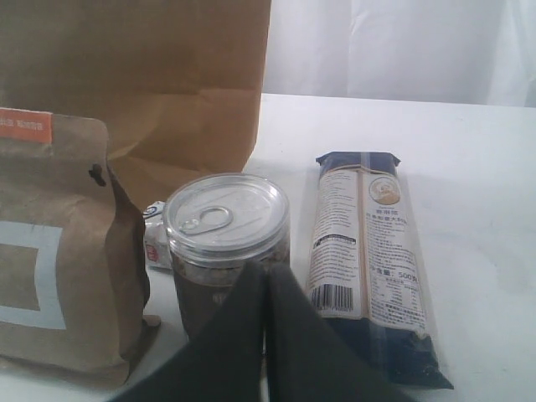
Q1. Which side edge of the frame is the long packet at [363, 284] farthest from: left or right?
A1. Left

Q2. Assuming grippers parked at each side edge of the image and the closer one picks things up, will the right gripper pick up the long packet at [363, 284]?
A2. Yes

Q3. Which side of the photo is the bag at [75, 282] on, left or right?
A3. Left

